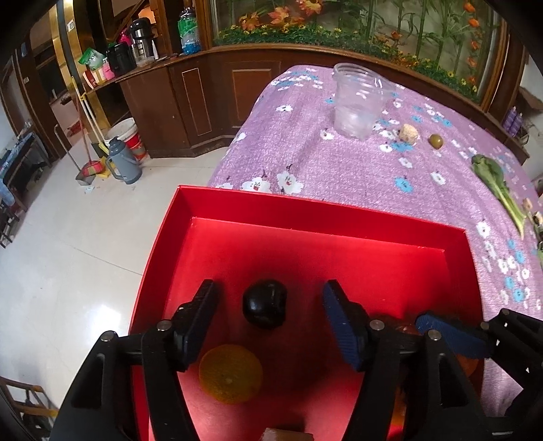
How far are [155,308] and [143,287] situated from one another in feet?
0.066

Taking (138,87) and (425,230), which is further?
(138,87)

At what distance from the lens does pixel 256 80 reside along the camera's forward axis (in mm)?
976

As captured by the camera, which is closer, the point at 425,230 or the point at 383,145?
the point at 425,230

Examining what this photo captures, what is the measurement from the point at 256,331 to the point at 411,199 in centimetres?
19.3

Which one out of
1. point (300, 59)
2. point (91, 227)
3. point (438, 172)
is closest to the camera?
point (438, 172)

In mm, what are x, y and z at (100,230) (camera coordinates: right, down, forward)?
(-1147, 10, 1064)

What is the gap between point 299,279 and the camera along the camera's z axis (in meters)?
0.131

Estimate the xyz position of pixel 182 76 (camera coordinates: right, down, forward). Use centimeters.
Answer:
(-50.7, -87.3, 88.5)

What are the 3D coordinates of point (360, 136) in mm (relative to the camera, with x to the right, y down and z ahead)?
(115, -119, 232)

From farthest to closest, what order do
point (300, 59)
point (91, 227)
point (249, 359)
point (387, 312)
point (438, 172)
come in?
1. point (91, 227)
2. point (300, 59)
3. point (438, 172)
4. point (387, 312)
5. point (249, 359)

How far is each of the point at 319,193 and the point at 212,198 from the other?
0.322 ft

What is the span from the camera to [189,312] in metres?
0.083

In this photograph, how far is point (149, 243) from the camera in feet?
3.337

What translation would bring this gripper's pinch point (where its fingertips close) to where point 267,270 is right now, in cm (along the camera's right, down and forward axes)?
(-0.2, -0.8, 0.2)

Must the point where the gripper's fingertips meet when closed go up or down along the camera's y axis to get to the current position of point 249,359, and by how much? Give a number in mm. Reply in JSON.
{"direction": "down", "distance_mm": 29}

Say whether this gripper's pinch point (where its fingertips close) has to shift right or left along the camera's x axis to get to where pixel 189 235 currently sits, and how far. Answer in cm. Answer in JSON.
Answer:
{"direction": "left", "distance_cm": 5.8}

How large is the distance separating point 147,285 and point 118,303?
3.573 feet

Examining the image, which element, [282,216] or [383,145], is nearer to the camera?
[282,216]

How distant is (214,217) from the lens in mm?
147

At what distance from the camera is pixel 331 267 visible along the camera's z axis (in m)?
0.136

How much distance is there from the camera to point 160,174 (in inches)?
51.28

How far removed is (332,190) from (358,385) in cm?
16.2

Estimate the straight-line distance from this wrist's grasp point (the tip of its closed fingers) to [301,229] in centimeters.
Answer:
4.4

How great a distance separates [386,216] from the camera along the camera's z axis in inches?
4.93

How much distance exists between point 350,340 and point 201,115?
1.431 m

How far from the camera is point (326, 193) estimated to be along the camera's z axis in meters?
0.184
